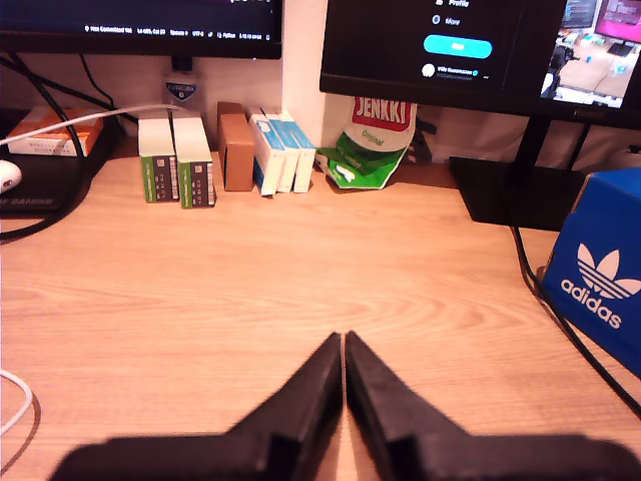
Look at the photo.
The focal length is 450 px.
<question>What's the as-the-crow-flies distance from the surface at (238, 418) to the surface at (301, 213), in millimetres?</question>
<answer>259 mm</answer>
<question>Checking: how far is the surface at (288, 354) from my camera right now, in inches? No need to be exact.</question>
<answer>12 in</answer>
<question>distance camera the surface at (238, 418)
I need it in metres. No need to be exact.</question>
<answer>0.26 m</answer>
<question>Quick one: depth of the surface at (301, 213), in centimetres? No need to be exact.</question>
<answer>48 cm</answer>
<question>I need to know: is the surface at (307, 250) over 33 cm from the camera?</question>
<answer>Yes</answer>
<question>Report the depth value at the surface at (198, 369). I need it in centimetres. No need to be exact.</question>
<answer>28 cm</answer>
